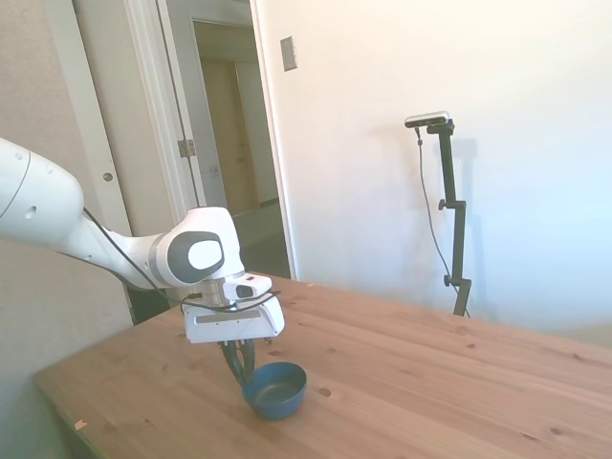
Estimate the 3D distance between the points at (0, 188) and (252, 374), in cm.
51.5
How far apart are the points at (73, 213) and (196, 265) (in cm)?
19.3
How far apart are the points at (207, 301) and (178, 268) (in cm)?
12.8
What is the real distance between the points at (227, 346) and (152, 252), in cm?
24.0
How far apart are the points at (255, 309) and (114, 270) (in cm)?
24.9
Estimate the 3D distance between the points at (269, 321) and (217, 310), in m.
0.100
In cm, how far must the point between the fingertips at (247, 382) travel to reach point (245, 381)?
1.4
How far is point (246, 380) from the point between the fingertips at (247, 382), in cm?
1.6
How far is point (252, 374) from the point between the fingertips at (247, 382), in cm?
1.8
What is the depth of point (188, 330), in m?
0.736
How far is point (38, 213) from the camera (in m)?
0.429
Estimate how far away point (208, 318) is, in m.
0.722
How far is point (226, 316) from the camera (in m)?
0.709
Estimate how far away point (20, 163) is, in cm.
41.6
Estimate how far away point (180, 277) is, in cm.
59.4
